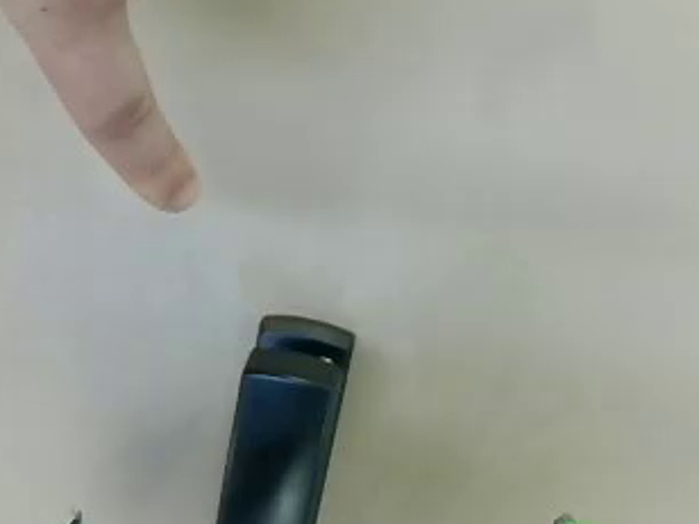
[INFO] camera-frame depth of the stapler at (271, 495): 23.2 cm
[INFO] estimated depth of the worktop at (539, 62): 27.5 cm
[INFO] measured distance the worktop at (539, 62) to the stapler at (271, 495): 16.9 cm
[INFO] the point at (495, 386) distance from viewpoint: 27.9 cm
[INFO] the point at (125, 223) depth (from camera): 28.1 cm
